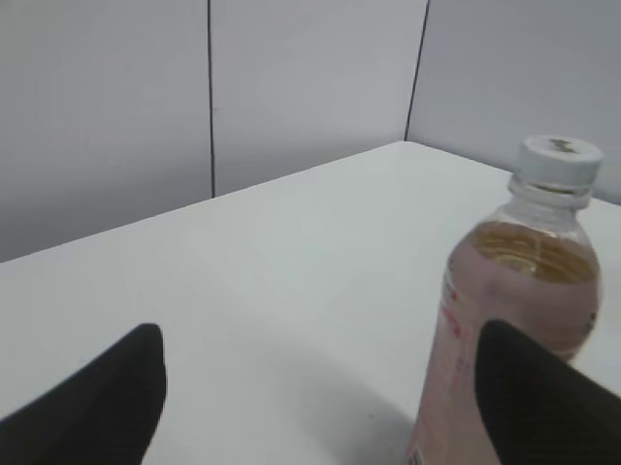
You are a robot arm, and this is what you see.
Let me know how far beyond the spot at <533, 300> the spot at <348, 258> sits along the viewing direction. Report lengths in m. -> 0.310 meters.
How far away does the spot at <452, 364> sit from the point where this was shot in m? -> 0.217 meters.
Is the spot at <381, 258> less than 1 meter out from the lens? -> Yep.
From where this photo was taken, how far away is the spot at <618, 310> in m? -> 0.434 meters.
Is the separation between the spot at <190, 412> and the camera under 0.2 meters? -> Nope.
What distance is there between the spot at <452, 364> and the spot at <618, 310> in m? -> 0.304 meters.
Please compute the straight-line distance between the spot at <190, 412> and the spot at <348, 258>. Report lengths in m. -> 0.236 meters.
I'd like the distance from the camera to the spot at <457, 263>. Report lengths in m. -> 0.211 meters.
